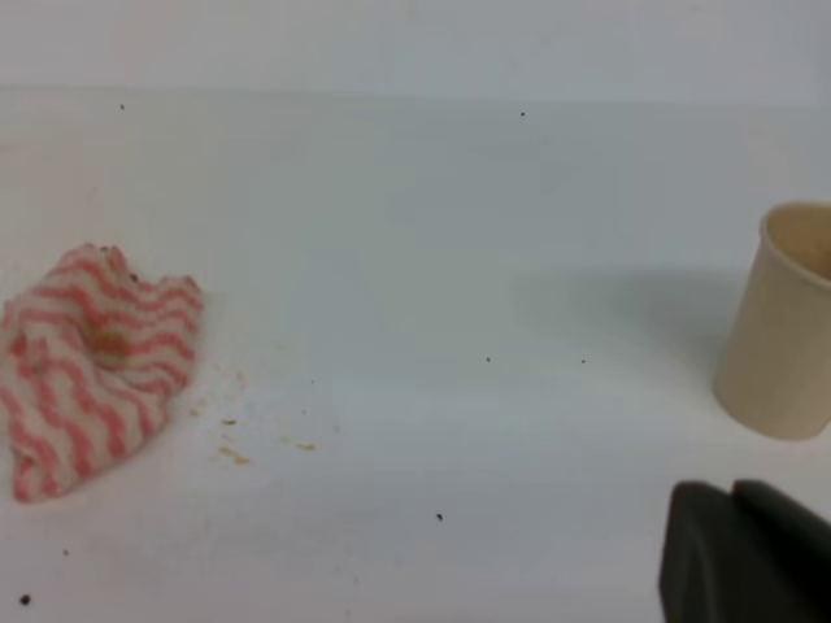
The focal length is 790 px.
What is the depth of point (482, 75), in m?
0.58
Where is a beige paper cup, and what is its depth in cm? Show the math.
Pixel: (774, 375)
Opposite edges: (772, 210), (772, 435)
Size in the image = 435 - 210 = 225 px
Actual size: about 10.2 cm
Distance from the camera = focal length * actual size / size in the image = 790 * 10.2 / 225 = 35.8 cm
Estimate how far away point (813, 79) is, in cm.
66.5
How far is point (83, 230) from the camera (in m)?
0.41
